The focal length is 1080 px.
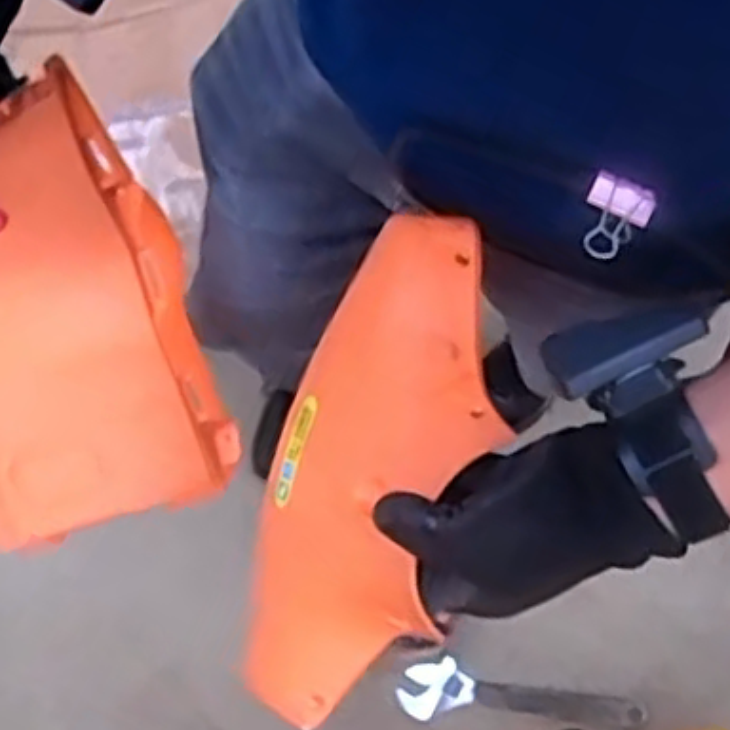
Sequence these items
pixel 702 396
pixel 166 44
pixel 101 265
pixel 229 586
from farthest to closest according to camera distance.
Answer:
pixel 229 586 > pixel 166 44 > pixel 101 265 > pixel 702 396

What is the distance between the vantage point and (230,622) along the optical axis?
1454 millimetres

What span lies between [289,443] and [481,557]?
18.2cm

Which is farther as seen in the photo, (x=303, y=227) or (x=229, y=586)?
(x=229, y=586)

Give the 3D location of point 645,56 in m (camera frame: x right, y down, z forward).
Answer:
(0.083, -0.091, 0.312)

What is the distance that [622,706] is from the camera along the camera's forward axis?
1.331m

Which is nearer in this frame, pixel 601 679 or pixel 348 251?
pixel 348 251

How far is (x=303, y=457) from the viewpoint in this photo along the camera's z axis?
1.971 feet

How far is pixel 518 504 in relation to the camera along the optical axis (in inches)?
18.04

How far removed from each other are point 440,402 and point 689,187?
0.693 feet

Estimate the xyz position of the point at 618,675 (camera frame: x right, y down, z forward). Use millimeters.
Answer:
(320, 391, 1357)

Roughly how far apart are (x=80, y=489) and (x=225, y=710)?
74.1 centimetres

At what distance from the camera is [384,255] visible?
0.599 m

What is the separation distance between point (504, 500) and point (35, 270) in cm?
35.9

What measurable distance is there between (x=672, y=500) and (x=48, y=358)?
0.419 m

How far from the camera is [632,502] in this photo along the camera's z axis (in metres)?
0.440

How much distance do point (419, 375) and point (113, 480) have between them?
0.268 m

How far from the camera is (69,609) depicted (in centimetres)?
143.5

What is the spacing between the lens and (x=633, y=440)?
441 mm

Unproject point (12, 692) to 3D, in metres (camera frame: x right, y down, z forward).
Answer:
(-0.440, 0.410, 1.403)

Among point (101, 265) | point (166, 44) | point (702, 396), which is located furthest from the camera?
point (166, 44)

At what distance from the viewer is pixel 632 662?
1363 millimetres

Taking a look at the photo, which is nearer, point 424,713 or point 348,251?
point 348,251
